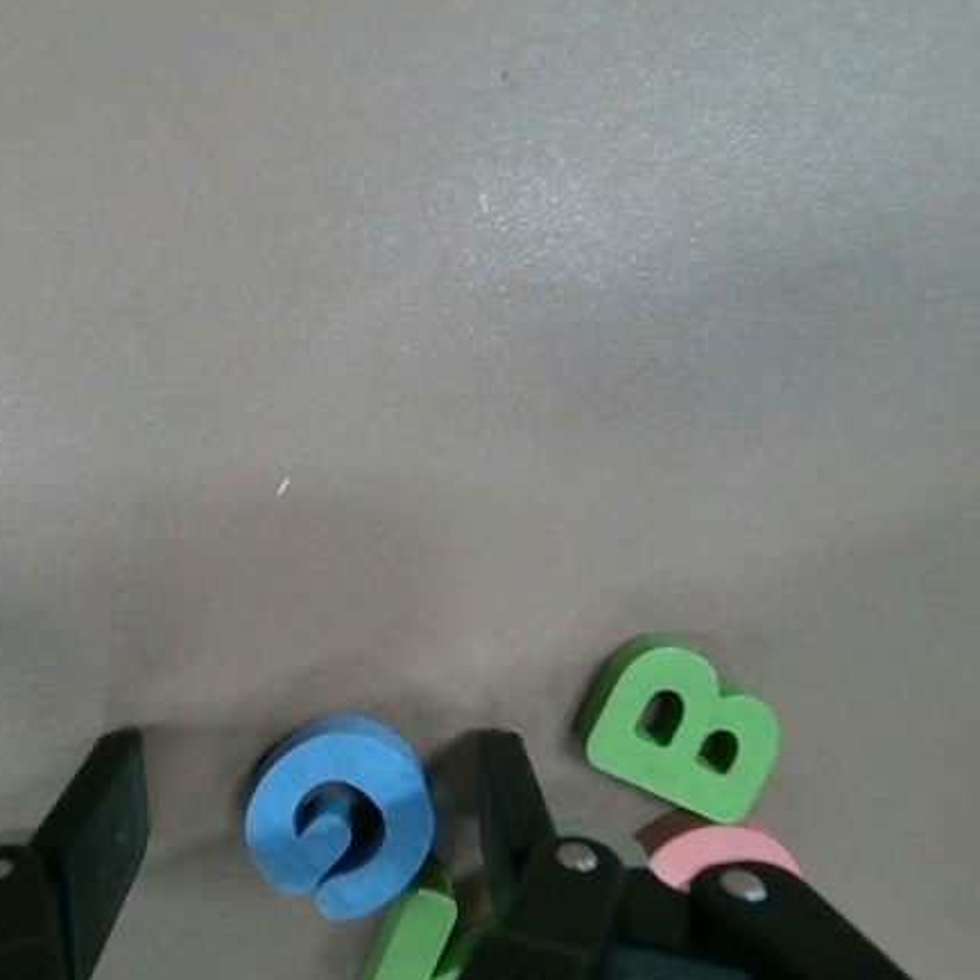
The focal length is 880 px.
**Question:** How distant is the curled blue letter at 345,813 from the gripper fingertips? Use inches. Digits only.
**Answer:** 0.5

